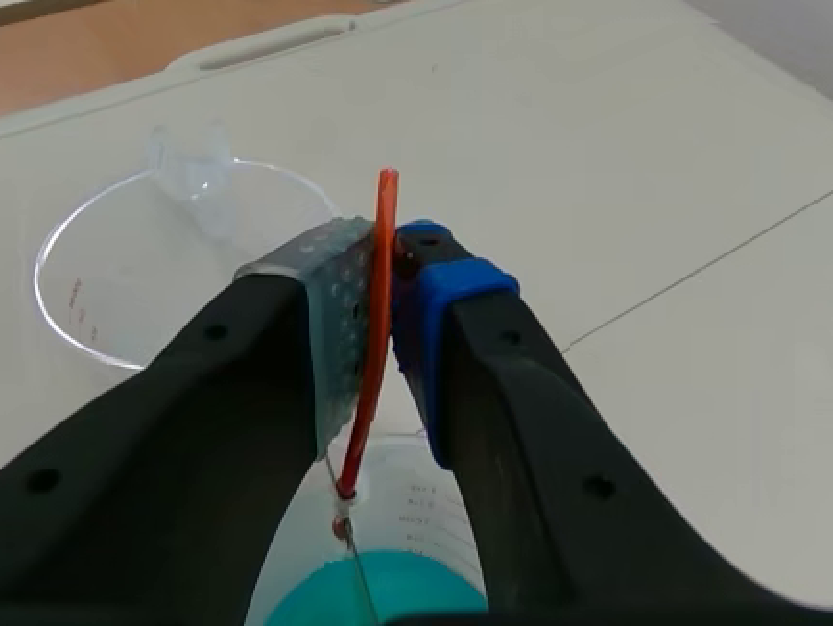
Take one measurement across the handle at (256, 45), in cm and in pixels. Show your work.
Actual size ≈ 12.3 cm
Endpoints: (172, 69), (353, 19)
Apparent size = sqrt((353 - 172)^2 + (69 - 19)^2) = 188 px
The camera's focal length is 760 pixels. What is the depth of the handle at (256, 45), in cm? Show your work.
Depth = focal length * actual size / apparent size = 760 * 12.3 / 188 = 49.7 cm
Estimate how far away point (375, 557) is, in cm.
23.1
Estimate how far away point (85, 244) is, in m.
0.349
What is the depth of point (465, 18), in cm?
50.4
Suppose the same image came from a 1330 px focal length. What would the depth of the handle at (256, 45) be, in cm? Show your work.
Depth = focal length * actual size / apparent size = 1330 * 12.3 / 188 = 87.0 cm
